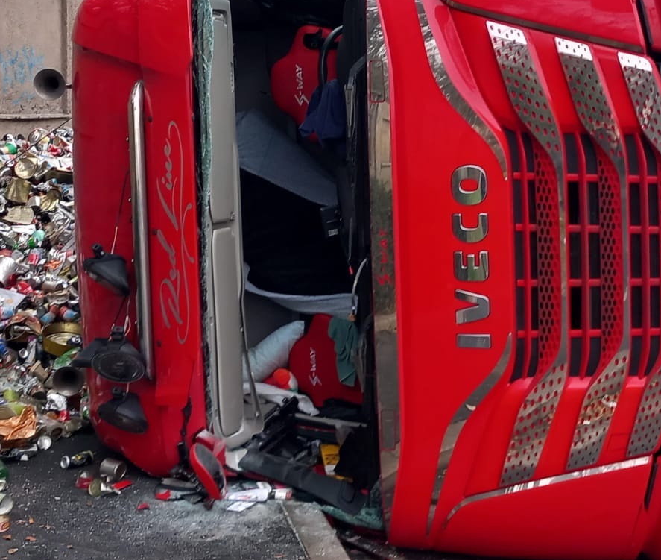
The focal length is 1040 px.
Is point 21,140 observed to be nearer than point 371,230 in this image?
No

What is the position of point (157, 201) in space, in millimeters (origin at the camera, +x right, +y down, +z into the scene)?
(-695, -314, 4117)

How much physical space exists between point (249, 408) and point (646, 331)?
1.82 metres

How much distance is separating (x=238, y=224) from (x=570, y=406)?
1.53 m

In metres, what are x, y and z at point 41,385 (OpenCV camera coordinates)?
(-1.53, 0.56, 5.42)

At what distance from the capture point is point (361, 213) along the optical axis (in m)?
4.13

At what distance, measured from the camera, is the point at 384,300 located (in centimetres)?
376

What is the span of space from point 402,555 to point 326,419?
74 centimetres

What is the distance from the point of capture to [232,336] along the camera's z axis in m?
4.34

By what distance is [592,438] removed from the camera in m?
3.70

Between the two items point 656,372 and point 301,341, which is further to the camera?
point 301,341

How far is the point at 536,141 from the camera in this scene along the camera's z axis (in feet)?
11.9

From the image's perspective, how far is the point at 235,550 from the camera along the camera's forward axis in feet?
12.7

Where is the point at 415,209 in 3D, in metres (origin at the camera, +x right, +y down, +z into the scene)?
(0.30, -0.25, 3.70)

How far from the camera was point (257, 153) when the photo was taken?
4.93 m

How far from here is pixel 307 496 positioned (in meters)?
4.30

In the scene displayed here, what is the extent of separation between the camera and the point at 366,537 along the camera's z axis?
422 centimetres

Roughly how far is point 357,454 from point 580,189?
1.58 m

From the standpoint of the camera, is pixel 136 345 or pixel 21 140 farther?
pixel 21 140

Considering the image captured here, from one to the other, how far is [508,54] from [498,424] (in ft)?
4.23

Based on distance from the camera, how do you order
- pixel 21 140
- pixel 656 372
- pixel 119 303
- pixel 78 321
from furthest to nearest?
1. pixel 21 140
2. pixel 78 321
3. pixel 119 303
4. pixel 656 372

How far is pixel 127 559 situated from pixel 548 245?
6.17 ft

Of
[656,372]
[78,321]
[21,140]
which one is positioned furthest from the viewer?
[21,140]
